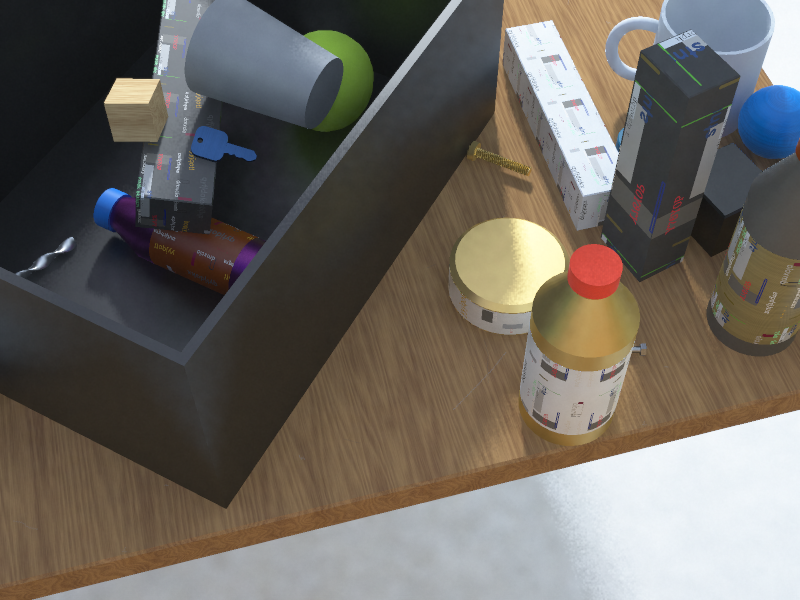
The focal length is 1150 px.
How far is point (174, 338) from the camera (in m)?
0.810
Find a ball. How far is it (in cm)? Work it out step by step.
Location: (771, 121)
Edges: (769, 86), (769, 158)
Size in pixels = 158 - 86 = 72 px
Actual size ≈ 5.5 cm
Distance from the camera = focal length * actual size / size in pixels = 1150 * 5.5 / 72 = 87.8 cm
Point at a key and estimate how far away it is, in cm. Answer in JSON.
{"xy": [217, 146], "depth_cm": 79.1}
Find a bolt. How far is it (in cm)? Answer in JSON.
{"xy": [496, 159], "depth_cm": 89.8}
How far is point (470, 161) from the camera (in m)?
0.910
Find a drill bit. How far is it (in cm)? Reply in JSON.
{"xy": [48, 258], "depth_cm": 84.4}
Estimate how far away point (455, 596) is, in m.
1.587
